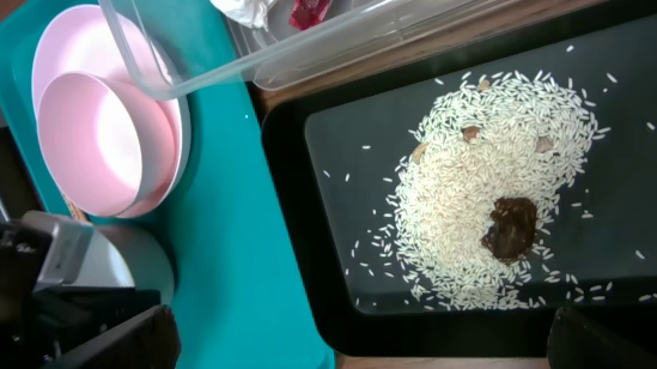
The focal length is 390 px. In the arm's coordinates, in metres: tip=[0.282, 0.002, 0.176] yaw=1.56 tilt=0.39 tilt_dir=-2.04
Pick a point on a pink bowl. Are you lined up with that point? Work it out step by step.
Pink bowl: pixel (105, 134)
Going straight down, the gripper lands at: (457, 173)
Offset right in the image ≈ -0.333 m
Offset up in the image ≈ 0.008 m
Image right, in the arm's axes = (cos(yaw), sin(yaw)) = (cos(1.56), sin(1.56)) = (0.011, 1.000)
Image up, in the arm's axes = (-sin(yaw), cos(yaw)) = (-1.000, 0.011)
Move = offset right * image right + offset up * image up = -0.333 * (0.011, 1.000) + 0.008 * (-1.000, 0.011) = (-0.012, -0.333) m
Target = tip + move = (0.282, 0.002) + (-0.012, -0.333) = (0.270, -0.331) m
Length of the move = sqrt((-0.012)^2 + (-0.333)^2) = 0.333 m
Lined up (within 0.02 m)? 0.333 >= 0.02, so no
